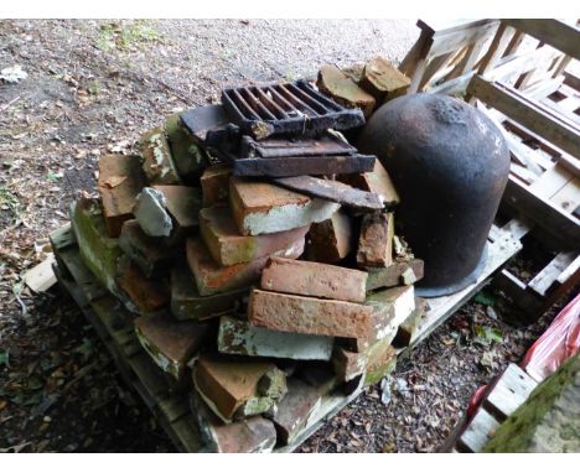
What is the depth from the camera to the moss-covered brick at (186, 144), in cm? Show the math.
Edges: (169, 116), (198, 183)
Physical size across the line of sight ≈ 32.6 cm
Size in pixels = sqrt((198 - 169)^2 + (183 - 116)^2) = 73 px
Focal length ≈ 500 px
Depth = focal length * physical size / size in pixels = 500 * 32.6 / 73 = 223.3 cm
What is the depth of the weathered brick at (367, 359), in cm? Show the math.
Edges: (333, 366), (396, 353)
Physical size across the line of sight ≈ 27.6 cm
Size in pixels = sqrt((396 - 333)^2 + (366 - 353)^2) = 64 px
Depth = focal length * physical size / size in pixels = 500 * 27.6 / 64 = 215.6 cm
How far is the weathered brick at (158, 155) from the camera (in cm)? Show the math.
Edges: (151, 129), (170, 184)
Physical size across the line of sight ≈ 26.3 cm
Size in pixels = sqrt((170 - 151)^2 + (184 - 129)^2) = 58 px
Depth = focal length * physical size / size in pixels = 500 * 26.3 / 58 = 226.7 cm
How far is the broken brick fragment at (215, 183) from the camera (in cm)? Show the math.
Edges: (215, 165), (215, 205)
Physical size across the line of sight ≈ 16.1 cm
Size in pixels = 205 - 165 = 40 px
Depth = focal length * physical size / size in pixels = 500 * 16.1 / 40 = 201.3 cm
